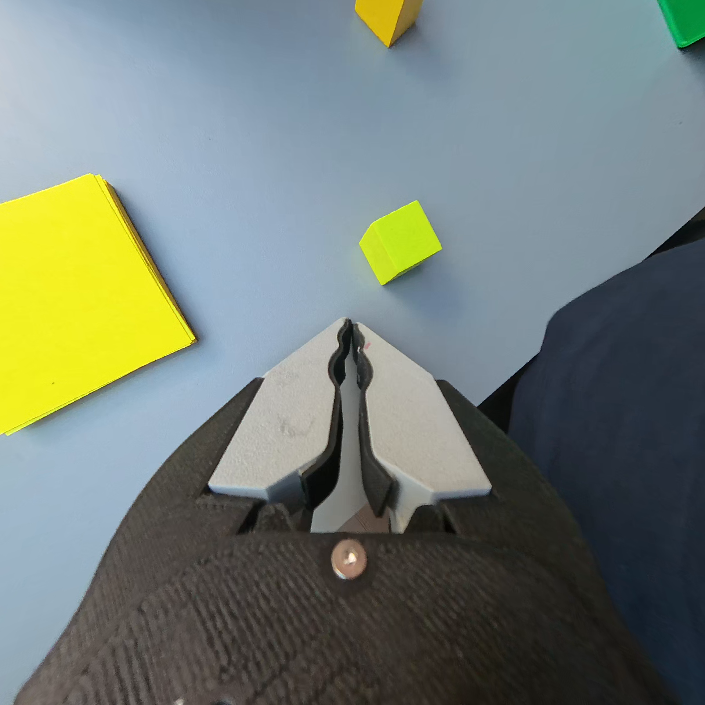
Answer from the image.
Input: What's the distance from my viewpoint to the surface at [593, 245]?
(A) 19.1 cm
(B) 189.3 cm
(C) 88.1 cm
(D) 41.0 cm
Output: A
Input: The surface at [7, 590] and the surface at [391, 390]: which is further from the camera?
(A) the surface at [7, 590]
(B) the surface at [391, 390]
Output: A
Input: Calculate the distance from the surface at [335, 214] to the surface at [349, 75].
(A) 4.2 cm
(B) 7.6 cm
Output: B
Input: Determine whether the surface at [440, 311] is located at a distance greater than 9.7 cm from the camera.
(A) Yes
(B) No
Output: A
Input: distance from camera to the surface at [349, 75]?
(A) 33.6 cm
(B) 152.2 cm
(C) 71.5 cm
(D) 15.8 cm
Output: D
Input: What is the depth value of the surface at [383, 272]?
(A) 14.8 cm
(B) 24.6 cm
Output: A
